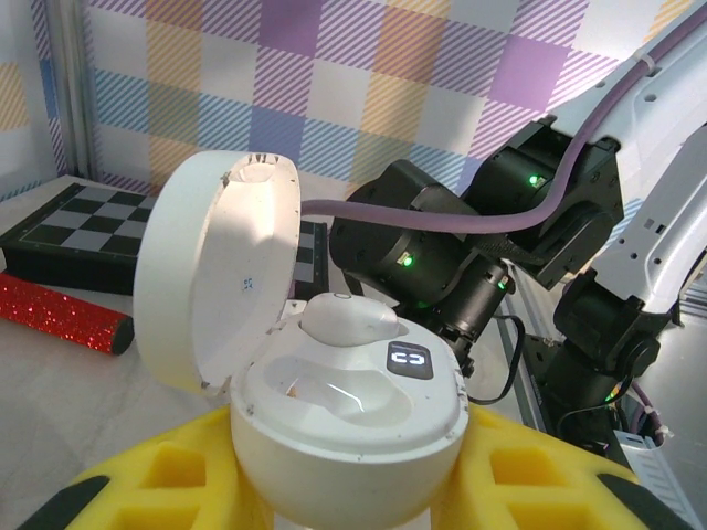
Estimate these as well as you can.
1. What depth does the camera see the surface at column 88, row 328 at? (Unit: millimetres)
around 391 mm
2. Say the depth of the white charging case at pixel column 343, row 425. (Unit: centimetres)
around 5.8 cm
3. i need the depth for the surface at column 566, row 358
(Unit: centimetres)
around 45.1 cm
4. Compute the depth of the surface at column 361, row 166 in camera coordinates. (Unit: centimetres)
around 71.5 cm
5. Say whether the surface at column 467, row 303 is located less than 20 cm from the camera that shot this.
no
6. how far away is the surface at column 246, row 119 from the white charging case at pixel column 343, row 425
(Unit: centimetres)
around 71.8 cm
